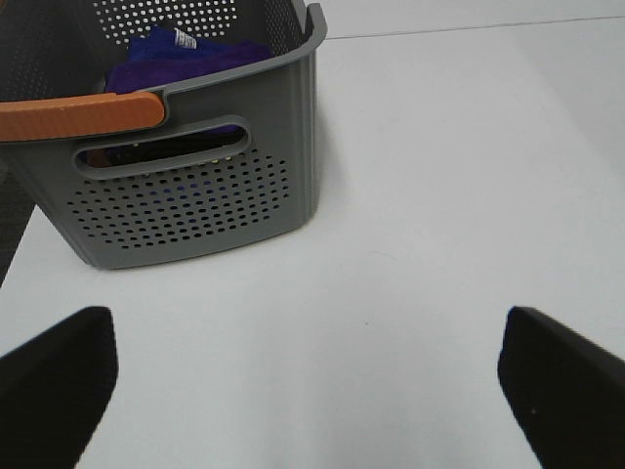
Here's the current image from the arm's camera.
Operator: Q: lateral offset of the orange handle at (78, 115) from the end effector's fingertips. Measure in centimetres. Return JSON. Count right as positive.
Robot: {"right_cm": -13.7}
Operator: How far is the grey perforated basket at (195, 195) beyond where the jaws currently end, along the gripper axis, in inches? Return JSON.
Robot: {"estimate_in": 10.3}
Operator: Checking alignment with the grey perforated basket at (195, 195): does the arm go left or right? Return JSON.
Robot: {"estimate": "left"}
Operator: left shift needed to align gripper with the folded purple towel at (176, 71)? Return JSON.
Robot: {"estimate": true}
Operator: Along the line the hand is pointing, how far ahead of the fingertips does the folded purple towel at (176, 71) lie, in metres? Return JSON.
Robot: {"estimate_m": 0.426}
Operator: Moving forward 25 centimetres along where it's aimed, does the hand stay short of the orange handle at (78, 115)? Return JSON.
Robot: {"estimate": false}
